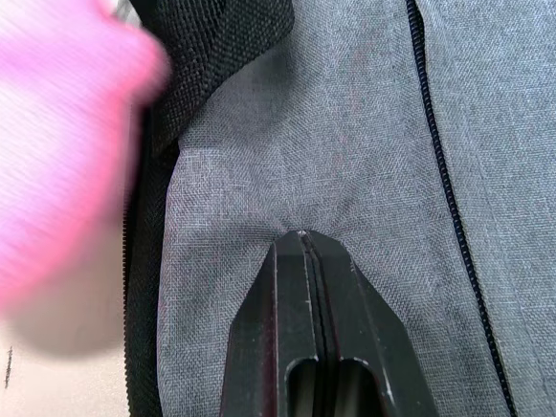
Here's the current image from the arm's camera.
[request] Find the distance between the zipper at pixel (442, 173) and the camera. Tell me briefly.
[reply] 10 cm, roughly.
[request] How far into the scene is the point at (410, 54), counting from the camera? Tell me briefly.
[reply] Roughly 11 cm.
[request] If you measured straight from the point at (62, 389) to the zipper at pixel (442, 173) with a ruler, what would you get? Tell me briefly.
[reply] About 12 cm, straight-line.
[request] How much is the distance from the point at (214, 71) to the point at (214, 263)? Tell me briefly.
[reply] Close to 5 cm.
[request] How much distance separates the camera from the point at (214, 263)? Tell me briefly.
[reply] Depth: 10 cm.
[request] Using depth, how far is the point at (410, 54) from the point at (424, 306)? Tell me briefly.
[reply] Straight line: 7 cm.
